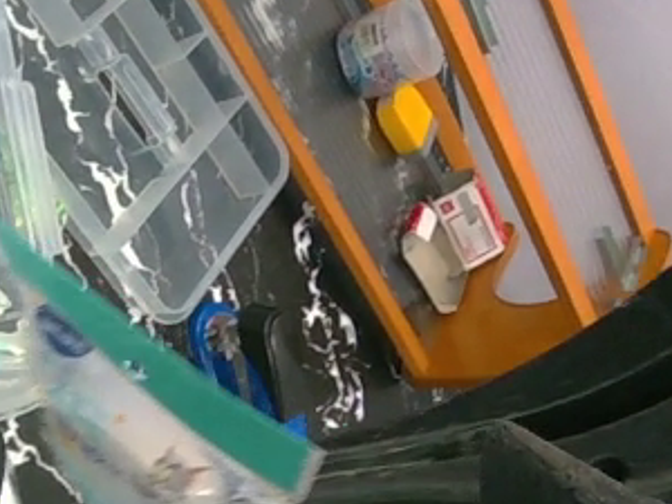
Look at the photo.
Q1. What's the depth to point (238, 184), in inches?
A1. About 21.1 in.

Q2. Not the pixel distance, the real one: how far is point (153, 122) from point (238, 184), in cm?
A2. About 6.8 cm.

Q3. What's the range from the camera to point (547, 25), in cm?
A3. About 57.0 cm.

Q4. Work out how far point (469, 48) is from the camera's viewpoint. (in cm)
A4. About 47.7 cm.

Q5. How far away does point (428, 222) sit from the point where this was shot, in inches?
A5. About 26.6 in.

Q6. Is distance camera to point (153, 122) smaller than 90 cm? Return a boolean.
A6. True

